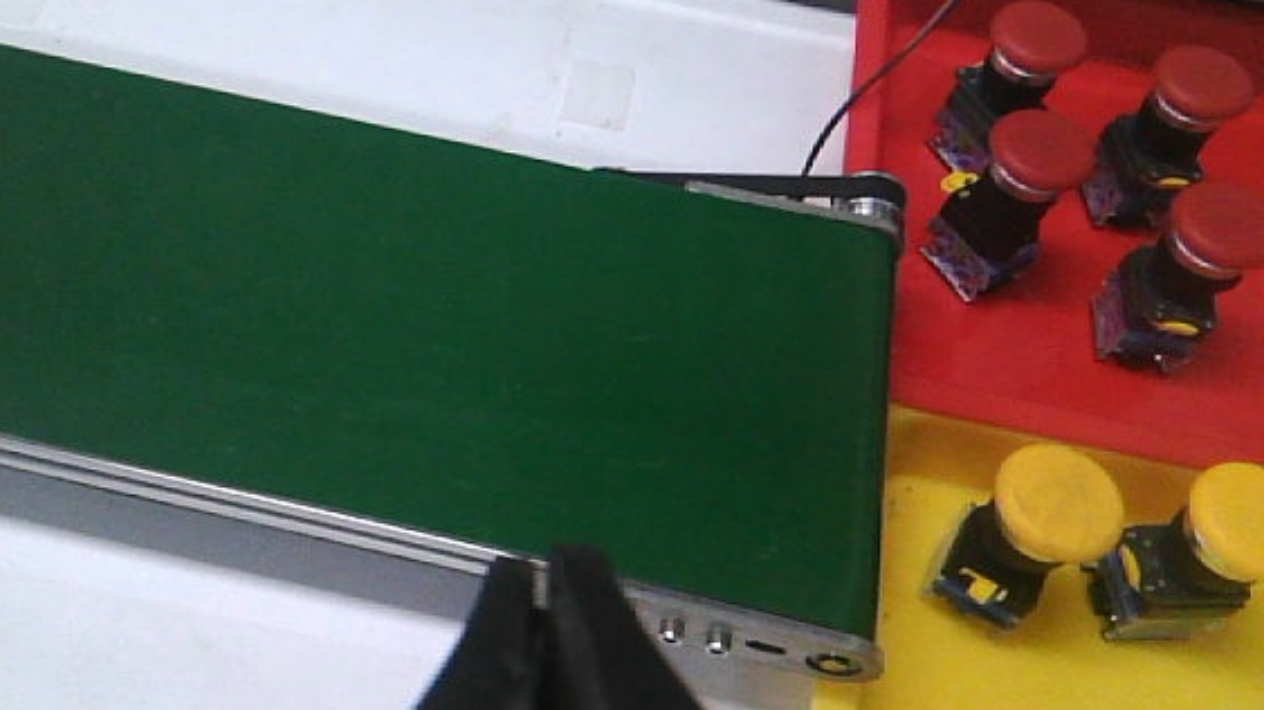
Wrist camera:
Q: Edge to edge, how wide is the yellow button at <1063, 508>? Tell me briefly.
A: About 3.6 centimetres across.
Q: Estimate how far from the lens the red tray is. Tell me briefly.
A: Depth: 44.6 centimetres.
